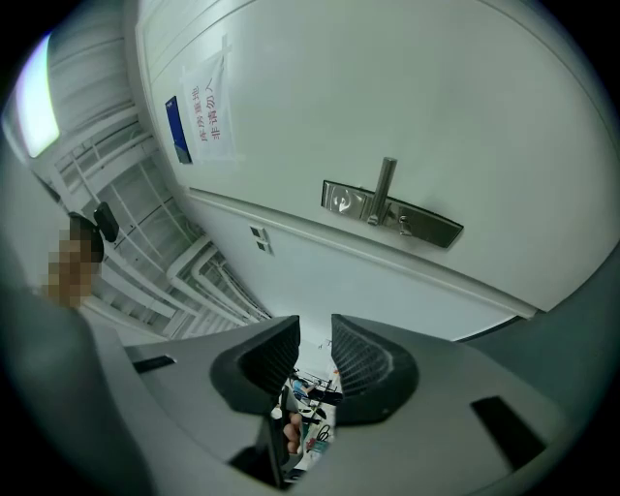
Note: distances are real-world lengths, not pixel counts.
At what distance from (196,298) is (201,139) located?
1645mm

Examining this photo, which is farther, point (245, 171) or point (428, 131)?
point (245, 171)

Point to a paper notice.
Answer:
[209, 107]

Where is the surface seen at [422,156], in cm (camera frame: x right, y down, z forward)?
(22.6, -17.9, 22.8)

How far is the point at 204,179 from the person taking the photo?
0.578 meters

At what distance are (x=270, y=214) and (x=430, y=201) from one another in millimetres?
534

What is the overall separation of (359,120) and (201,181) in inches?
29.62

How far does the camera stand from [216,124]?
34.3 cm

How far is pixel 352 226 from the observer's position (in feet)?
1.339

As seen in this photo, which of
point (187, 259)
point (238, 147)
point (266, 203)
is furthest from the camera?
point (187, 259)

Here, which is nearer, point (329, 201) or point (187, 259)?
point (329, 201)

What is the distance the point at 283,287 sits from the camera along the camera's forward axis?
1.204 metres

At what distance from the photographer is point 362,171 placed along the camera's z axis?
11.94 inches

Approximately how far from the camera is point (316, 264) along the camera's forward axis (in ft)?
2.347

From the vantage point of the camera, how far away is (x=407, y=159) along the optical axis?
24.8cm

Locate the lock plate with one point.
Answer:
(388, 209)

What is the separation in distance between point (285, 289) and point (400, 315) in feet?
2.900

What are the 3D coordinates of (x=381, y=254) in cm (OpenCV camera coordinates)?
(23.8, 3.3, 47.1)

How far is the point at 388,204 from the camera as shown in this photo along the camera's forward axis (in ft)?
1.037
